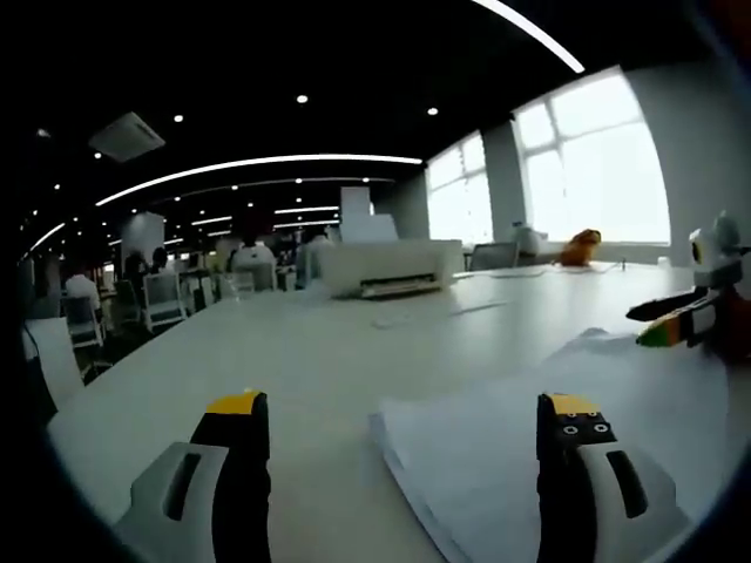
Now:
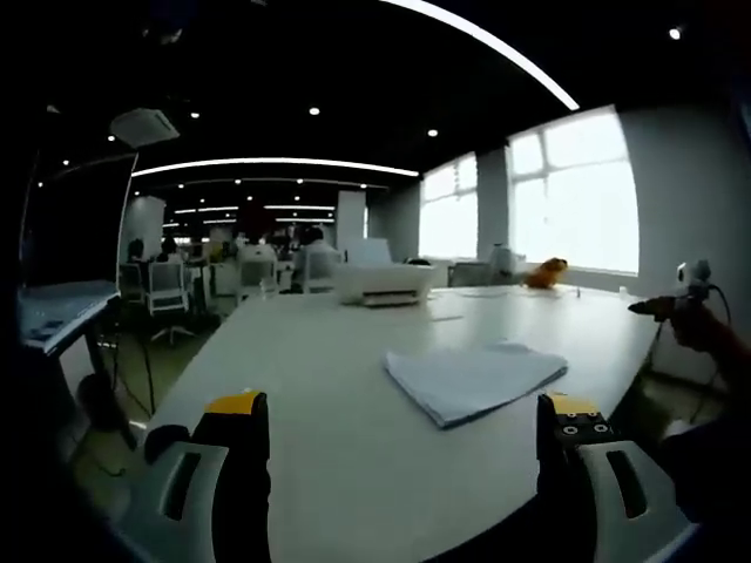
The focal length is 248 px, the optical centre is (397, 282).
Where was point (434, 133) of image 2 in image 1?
[434, 111]
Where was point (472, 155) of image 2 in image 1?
[476, 134]
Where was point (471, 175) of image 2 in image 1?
[477, 155]
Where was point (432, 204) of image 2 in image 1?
[439, 192]
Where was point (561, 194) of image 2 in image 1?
[578, 163]
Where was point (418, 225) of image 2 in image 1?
[427, 216]
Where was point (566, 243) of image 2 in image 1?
[590, 214]
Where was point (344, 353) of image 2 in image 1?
[288, 396]
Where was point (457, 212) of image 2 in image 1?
[466, 197]
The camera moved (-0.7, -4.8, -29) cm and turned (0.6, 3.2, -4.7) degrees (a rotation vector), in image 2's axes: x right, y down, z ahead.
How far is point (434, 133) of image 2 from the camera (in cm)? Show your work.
Match in image 1: (434, 111)
Lens distortion: too large to triangulate
Depth by eye ≈ 276.4 cm
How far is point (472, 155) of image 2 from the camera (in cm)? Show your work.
Match in image 1: (476, 134)
Lens distortion: too large to triangulate
Depth by eye ≈ 346.4 cm
